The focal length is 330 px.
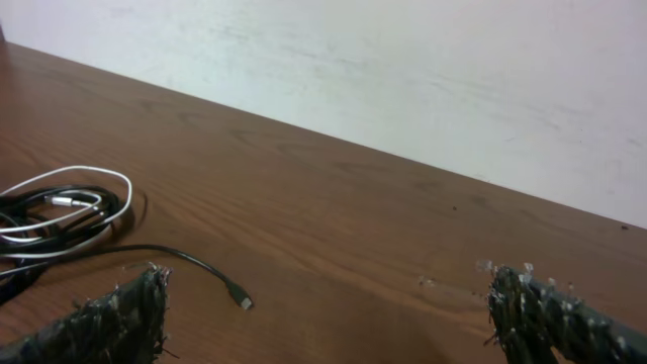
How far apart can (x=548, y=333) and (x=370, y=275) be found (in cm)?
28.1

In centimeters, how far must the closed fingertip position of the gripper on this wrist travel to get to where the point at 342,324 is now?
21.0

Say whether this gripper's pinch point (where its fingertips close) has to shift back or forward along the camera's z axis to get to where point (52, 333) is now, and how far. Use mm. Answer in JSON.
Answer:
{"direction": "back", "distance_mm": 30}

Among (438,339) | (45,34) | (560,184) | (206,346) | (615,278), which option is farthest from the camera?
(45,34)

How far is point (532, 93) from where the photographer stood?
1.579 ft

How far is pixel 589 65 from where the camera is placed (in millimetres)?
447

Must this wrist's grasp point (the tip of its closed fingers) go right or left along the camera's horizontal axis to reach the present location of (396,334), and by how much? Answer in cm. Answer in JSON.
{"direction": "right", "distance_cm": 6.6}

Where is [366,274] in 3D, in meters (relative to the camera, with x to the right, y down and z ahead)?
(0.047, 0.097, 0.338)

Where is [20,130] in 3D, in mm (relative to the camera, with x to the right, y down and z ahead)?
(-424, -70, 460)

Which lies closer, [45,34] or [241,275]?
[241,275]

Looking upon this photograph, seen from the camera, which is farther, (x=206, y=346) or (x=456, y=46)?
(x=456, y=46)

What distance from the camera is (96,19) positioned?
0.676 metres

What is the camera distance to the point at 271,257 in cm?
33.7

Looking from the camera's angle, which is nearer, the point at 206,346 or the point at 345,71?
the point at 206,346

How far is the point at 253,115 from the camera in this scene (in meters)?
0.654

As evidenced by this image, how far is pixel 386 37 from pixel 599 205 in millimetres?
433

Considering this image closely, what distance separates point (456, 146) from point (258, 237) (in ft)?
1.212

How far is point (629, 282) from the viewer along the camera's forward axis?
1.317ft

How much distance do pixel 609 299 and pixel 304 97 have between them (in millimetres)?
510

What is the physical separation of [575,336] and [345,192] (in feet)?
1.321

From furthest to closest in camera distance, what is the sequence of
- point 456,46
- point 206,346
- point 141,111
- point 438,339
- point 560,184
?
point 141,111, point 560,184, point 456,46, point 438,339, point 206,346

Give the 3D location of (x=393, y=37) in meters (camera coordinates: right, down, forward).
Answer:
(0.114, -0.222, 0.508)

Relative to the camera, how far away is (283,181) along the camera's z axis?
0.466m

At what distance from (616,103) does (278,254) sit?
0.506 metres

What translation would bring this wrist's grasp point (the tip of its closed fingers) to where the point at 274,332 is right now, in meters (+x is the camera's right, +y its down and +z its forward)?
(-0.037, 0.089, 0.171)

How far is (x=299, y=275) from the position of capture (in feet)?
1.059

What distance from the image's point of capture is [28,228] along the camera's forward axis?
292mm
